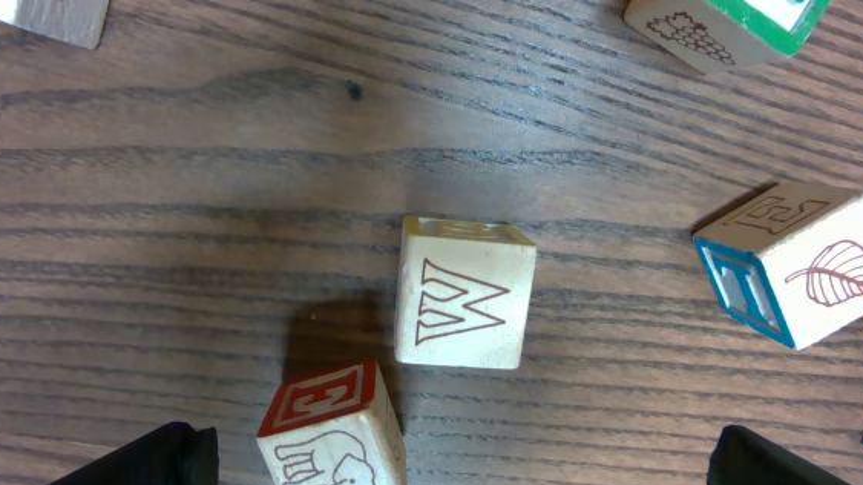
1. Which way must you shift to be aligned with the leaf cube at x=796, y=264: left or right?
Right
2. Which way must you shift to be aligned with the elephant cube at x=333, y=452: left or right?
Left
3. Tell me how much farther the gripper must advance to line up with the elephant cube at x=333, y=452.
Around 19 millimeters
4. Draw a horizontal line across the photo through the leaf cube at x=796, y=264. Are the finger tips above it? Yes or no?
No
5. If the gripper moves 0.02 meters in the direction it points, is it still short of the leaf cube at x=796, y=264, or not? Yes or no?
Yes
